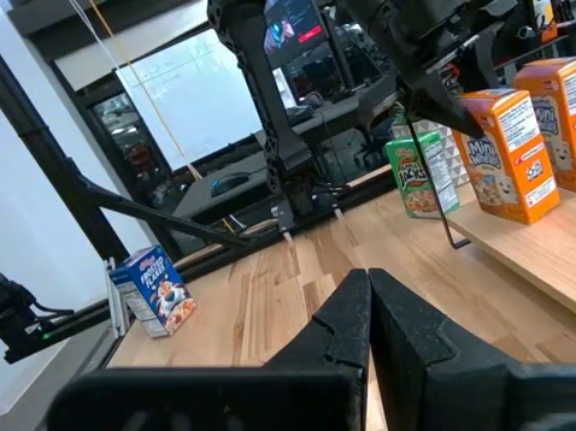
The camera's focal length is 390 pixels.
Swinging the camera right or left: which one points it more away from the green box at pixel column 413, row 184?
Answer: Left.
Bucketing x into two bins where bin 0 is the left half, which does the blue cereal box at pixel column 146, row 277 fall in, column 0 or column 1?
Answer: Column 0.
